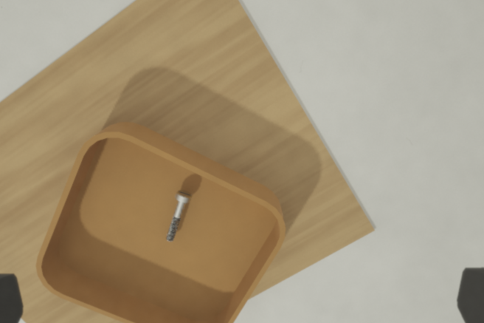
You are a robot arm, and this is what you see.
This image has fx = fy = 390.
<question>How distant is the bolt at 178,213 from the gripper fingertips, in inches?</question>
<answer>7.5 inches.</answer>
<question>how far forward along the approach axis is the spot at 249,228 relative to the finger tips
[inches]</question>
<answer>7.3 inches.</answer>
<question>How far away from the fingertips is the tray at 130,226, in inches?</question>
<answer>8.5 inches.</answer>
